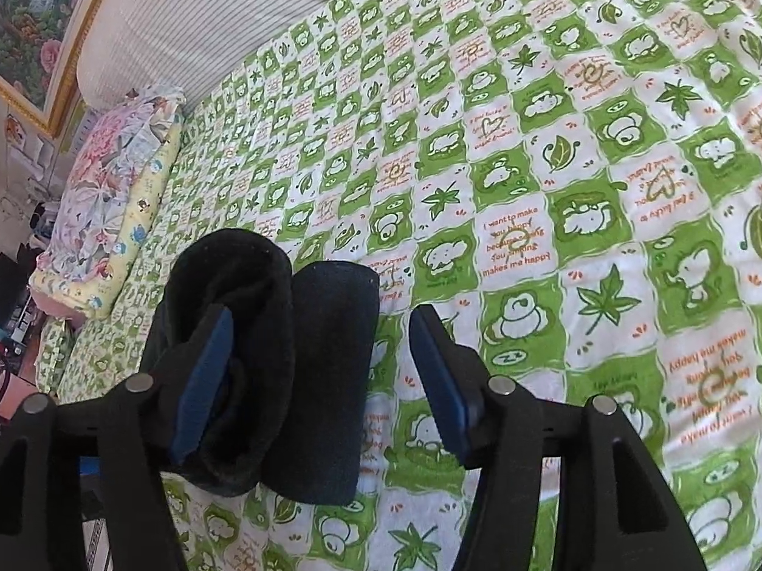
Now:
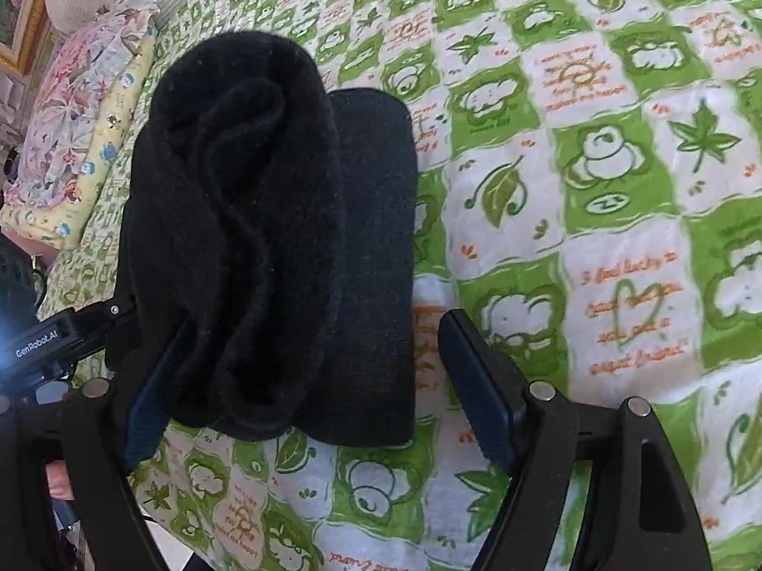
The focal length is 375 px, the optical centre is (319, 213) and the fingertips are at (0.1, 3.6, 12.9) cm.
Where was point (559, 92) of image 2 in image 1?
[496, 257]
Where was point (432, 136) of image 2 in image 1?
[400, 286]
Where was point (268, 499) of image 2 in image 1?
[268, 541]
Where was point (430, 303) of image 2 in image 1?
[379, 413]
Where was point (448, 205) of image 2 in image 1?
[401, 345]
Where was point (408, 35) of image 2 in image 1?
[394, 177]
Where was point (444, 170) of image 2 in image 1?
[403, 317]
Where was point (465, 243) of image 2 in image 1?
[408, 375]
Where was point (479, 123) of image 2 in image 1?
[434, 279]
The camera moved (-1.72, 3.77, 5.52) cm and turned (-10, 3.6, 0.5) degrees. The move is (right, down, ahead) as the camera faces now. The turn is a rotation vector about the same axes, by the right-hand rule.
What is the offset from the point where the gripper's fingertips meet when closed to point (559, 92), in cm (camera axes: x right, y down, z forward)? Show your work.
In image 1: (496, 257)
Lens distortion: too large to triangulate
Depth ≈ 11.7 cm
Right of the camera ≈ 9.2 cm
Down from the camera ≈ -4.7 cm
From the fingertips = (right, down, depth) − fingertips = (9.2, -4.7, 11.7) − (0.1, 3.6, 12.9) = (9.1, -8.3, -1.2) cm
If I closed now, would that point be between the fingertips? no
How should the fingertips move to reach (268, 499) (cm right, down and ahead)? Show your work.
In image 1: (268, 541)
Lens distortion: too large to triangulate
Depth ≈ 12.5 cm
Right of the camera ≈ -2.2 cm
Down from the camera ≈ 12.3 cm
From the fingertips = (right, down, depth) − fingertips = (-2.2, 12.3, 12.5) − (0.1, 3.6, 12.9) = (-2.3, 8.7, -0.4) cm
If I closed now, would that point be between the fingertips? no
